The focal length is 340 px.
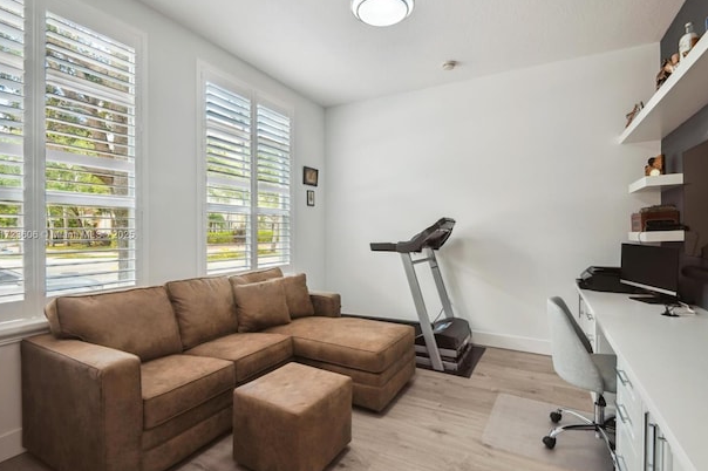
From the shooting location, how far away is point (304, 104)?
4.54m

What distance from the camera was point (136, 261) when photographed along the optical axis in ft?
8.74

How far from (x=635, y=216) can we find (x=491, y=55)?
1978mm

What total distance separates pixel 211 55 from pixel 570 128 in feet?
11.8

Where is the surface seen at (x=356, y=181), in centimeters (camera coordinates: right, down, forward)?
(4, -75, 471)

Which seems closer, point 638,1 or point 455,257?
point 638,1

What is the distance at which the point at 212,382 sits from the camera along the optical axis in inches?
81.3

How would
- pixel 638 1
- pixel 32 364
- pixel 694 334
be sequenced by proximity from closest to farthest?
pixel 694 334, pixel 32 364, pixel 638 1

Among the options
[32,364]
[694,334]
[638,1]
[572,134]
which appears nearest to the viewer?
[694,334]

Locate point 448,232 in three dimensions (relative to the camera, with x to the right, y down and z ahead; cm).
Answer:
(96, -3, 346)

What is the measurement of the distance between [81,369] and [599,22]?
4.29m

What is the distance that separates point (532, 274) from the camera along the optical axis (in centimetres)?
361

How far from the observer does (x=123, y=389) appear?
166cm

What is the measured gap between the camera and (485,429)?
225 cm

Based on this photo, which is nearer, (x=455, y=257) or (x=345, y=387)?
(x=345, y=387)

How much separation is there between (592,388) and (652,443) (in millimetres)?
797

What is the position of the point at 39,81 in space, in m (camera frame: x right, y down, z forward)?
(-1.94, -0.95, 2.14)

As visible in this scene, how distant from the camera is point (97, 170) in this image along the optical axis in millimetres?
2455

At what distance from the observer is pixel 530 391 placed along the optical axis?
277 cm

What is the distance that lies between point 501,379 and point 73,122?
383 cm

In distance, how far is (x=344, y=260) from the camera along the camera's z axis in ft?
15.8

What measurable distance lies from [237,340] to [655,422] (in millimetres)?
2441
